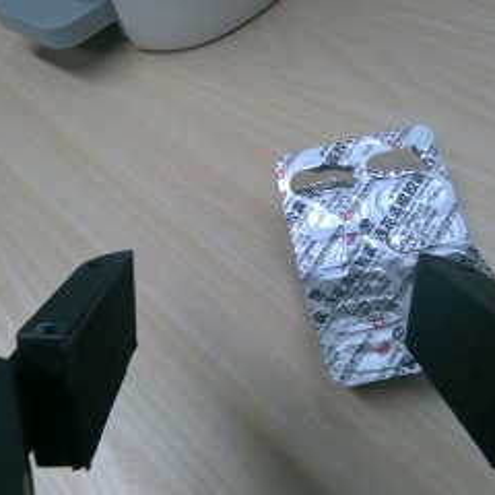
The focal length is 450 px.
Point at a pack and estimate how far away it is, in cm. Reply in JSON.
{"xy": [368, 248], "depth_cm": 14.7}
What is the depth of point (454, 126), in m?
0.181
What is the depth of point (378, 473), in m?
0.123
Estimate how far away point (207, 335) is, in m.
0.152
